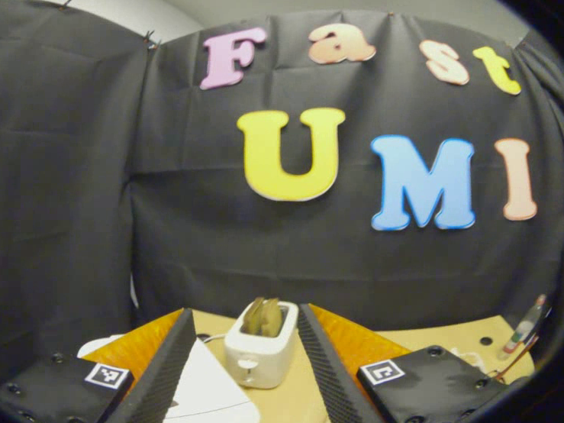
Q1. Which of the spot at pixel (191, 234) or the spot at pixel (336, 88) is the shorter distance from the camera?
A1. The spot at pixel (336, 88).

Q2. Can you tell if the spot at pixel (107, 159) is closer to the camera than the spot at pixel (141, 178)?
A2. Yes.

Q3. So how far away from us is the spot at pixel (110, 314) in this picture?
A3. 25.9 in.

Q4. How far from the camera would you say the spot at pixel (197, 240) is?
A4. 30.6 in.

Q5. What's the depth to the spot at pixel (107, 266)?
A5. 26.9 in.

